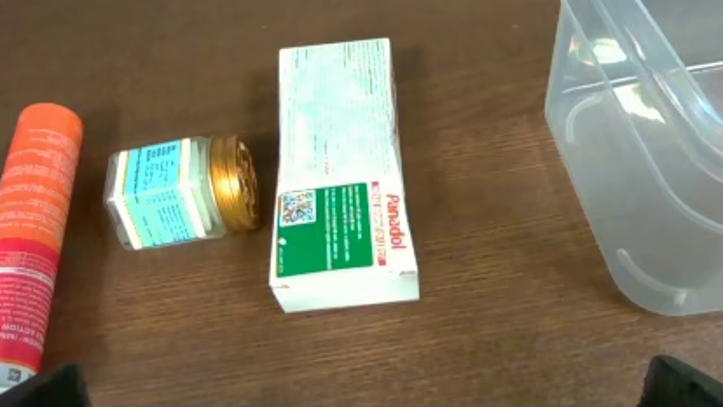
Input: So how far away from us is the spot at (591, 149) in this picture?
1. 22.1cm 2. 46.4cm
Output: 1.
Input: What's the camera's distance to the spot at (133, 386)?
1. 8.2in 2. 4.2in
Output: 1.
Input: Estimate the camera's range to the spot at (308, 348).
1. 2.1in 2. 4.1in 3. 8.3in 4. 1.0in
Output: 3.
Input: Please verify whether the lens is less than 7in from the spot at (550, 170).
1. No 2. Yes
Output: 1.
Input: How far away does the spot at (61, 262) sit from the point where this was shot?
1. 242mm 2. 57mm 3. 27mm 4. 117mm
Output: 1.
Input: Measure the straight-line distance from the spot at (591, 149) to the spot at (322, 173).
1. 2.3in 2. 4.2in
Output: 2.
